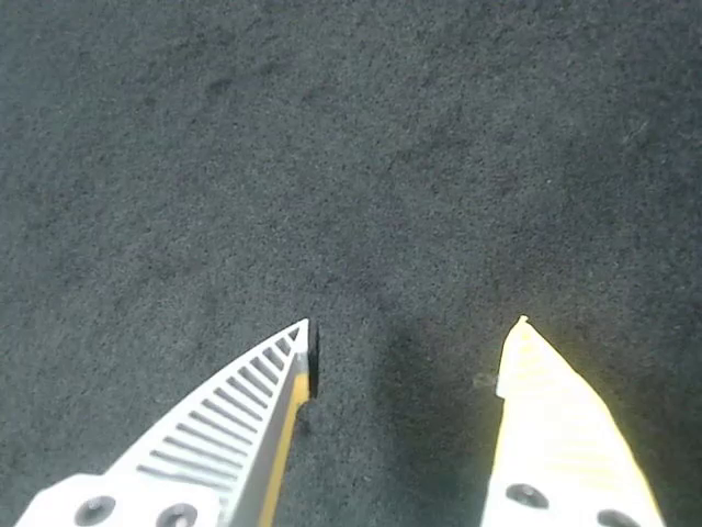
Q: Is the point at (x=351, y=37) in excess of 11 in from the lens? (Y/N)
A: N.
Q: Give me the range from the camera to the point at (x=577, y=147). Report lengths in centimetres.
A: About 14.8 cm.
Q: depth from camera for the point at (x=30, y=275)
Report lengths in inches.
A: The point at (x=30, y=275) sits about 6.8 in away.
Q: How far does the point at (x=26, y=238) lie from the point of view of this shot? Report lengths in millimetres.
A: Estimated at 175 mm.
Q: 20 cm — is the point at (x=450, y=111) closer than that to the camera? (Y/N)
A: Y.
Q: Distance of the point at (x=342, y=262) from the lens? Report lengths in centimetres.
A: About 15.5 cm.
